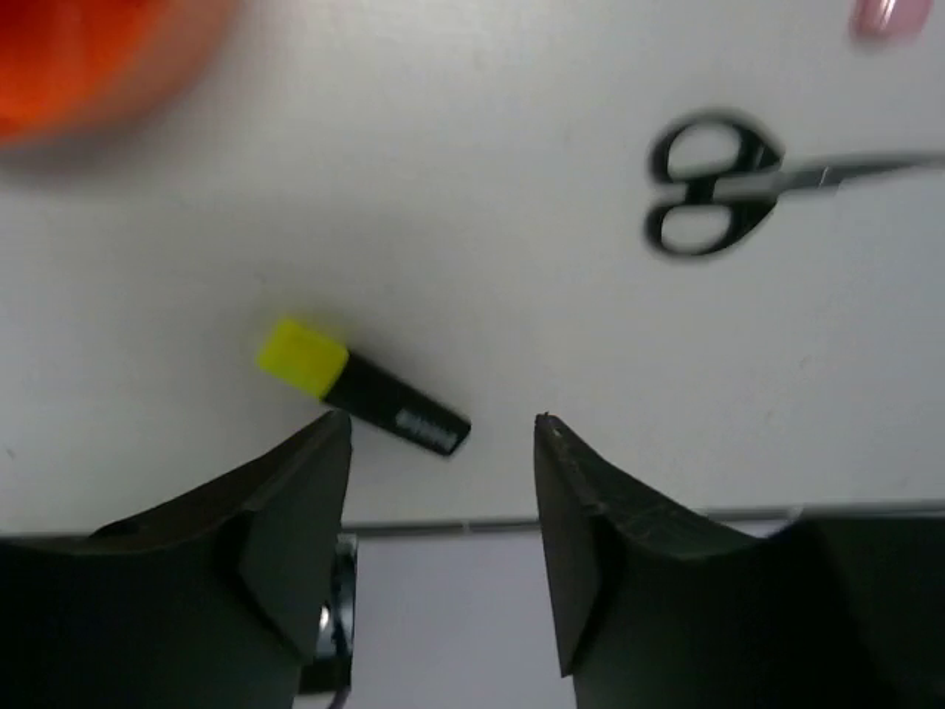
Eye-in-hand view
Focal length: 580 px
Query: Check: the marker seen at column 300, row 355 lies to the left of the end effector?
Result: yes
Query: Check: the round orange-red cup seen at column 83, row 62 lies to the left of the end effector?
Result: yes
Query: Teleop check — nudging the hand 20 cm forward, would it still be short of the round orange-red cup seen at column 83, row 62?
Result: no
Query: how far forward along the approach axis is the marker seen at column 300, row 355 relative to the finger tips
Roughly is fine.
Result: approximately 8 cm
